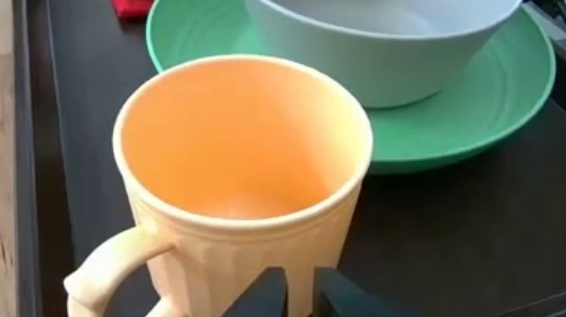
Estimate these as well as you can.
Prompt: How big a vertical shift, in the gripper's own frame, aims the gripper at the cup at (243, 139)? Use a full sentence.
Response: In the eye-in-hand camera, the up/down gap between the gripper's aim and the cup at (243, 139) is 12 millimeters up.

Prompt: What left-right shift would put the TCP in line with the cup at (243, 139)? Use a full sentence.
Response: The off-center distance of the cup at (243, 139) from the gripper centerline is 18 millimeters to the left.

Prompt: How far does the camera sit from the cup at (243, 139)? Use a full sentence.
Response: In this image, the depth of the cup at (243, 139) is roughly 210 millimeters.

